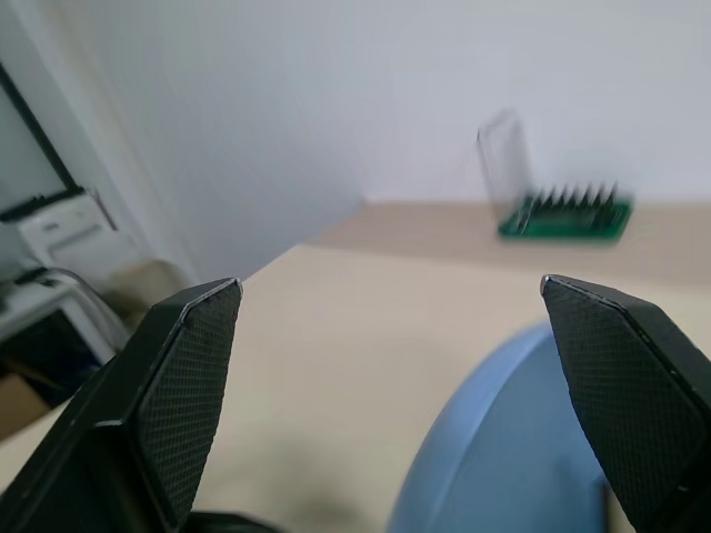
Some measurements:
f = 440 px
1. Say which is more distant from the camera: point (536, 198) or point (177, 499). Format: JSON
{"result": "point (536, 198)"}
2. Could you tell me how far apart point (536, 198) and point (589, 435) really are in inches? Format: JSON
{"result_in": 23.2}
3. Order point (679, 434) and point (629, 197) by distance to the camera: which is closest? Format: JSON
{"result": "point (679, 434)"}
